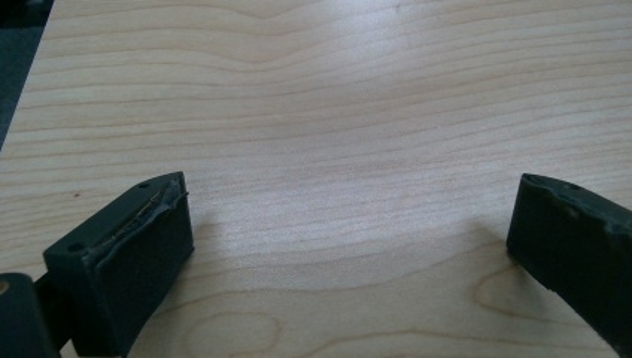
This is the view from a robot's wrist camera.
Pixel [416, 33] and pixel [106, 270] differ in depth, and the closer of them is pixel [106, 270].
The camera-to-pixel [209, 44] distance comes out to 13.0 centimetres.
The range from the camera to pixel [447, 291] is 9.0 centimetres.
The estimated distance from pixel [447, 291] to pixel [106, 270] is 8.2 centimetres.
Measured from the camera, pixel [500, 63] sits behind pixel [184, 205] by 4.4 centimetres.
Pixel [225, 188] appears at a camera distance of 10.4 centimetres.
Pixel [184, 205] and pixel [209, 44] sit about 7.9 centimetres from each other.
